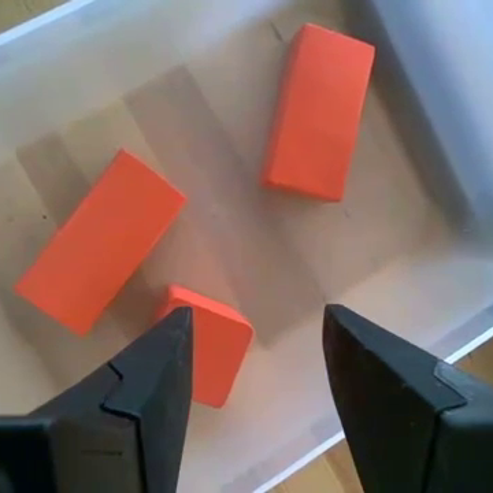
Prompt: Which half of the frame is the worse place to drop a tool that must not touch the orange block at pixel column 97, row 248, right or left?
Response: left

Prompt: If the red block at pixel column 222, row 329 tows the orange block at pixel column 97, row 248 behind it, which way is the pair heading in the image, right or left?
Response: right

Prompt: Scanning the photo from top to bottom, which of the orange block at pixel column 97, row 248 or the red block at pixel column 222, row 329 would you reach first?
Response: the orange block

